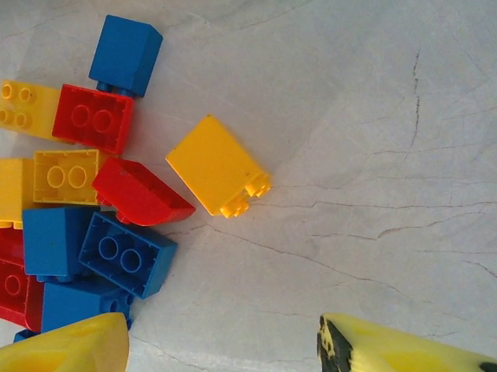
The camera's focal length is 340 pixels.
To crop away whatever lies beyond the yellow brick at (222, 175), on the side opposite the blue brick at (131, 255), which edge of the image would you trim, right or left?
Answer: right
With the camera looking straight north, which compass direction, east or west, leads from the yellow brick at (222, 175) toward the blue brick at (131, 255)?
Answer: west
Rotate this image 180 degrees: would the blue brick at (131, 255) then appear lower than the yellow brick at (222, 175)?
Answer: no
A scan reads the image's pixels row by row starting from the bottom. Which does it reach first, the yellow brick at (222, 175) or the blue brick at (131, 255)?
Answer: the blue brick
